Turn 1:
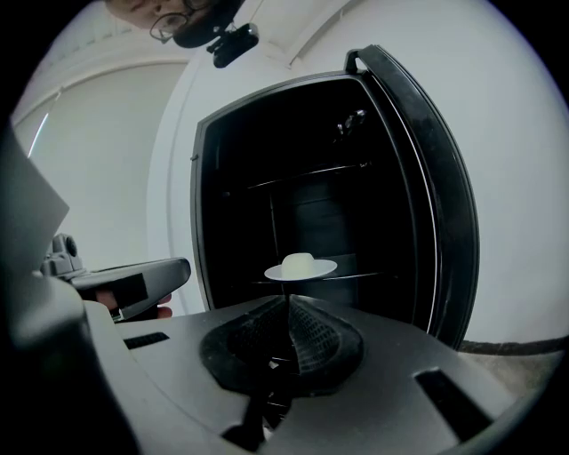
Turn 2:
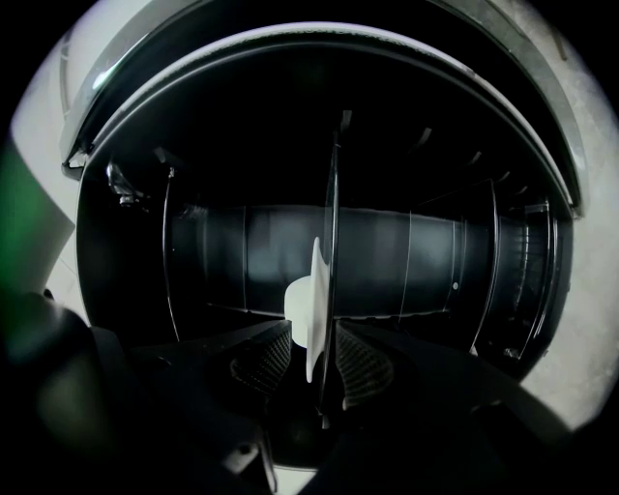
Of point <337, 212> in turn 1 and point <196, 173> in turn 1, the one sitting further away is point <337, 212> in turn 1.
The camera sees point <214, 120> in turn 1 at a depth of 23 cm.
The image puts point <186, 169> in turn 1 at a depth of 54 cm.
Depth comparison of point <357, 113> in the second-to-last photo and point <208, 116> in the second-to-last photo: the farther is point <208, 116> in the second-to-last photo.
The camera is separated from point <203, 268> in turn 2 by 38 cm.
